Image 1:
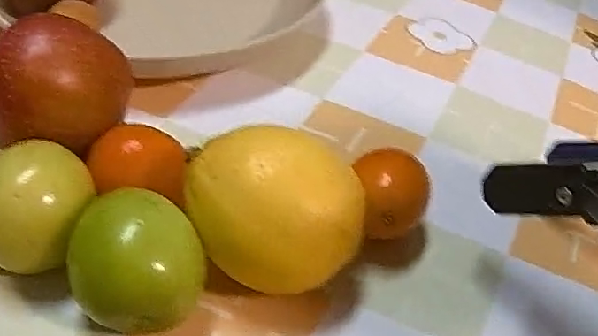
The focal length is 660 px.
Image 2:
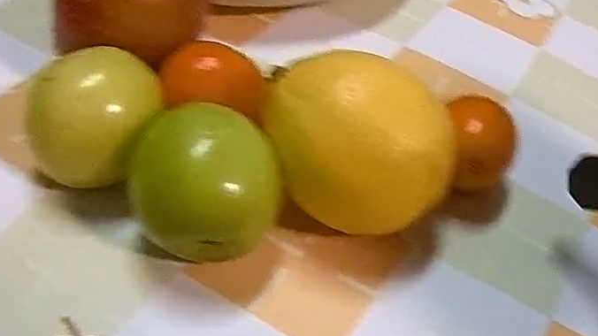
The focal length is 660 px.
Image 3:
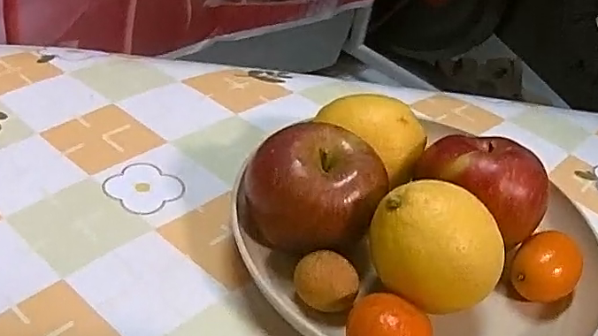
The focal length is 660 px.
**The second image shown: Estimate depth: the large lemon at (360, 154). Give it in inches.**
7.4 in.

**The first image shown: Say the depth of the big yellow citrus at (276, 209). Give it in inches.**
8.2 in.

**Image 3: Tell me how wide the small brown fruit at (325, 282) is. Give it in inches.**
1.1 in.

